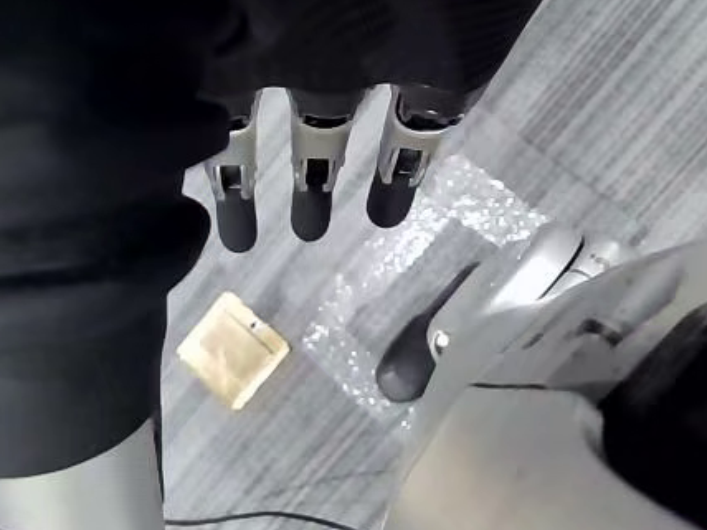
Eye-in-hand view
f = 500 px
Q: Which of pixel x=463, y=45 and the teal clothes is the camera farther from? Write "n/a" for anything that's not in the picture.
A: n/a
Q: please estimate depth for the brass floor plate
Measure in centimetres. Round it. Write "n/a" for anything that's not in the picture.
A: 63cm
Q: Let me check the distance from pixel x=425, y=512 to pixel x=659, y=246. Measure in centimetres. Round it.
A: 57cm
